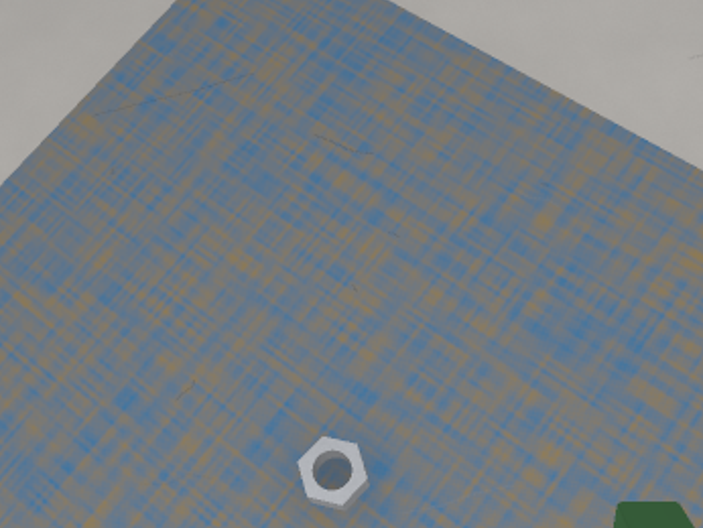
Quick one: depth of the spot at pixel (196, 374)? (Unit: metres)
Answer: The distance from the camera to the spot at pixel (196, 374) is 0.284 m.
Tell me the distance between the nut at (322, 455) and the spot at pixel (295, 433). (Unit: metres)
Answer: The direct distance between the nut at (322, 455) and the spot at pixel (295, 433) works out to 0.013 m.
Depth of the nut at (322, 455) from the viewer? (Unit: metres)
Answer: The photo places the nut at (322, 455) at a depth of 0.265 m.
